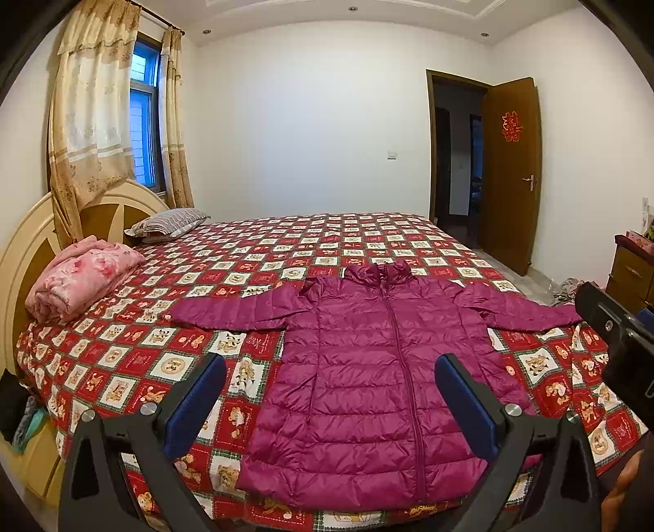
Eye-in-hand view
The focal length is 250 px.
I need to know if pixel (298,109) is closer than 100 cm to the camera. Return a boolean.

false

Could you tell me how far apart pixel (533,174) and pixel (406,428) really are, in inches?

97.5 in

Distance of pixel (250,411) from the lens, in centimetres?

I'd say 34.0 cm.

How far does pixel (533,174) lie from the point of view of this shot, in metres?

I'd say 1.576 m.

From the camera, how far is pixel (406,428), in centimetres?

30.6 cm or so.

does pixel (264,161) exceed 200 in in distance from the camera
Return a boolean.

false

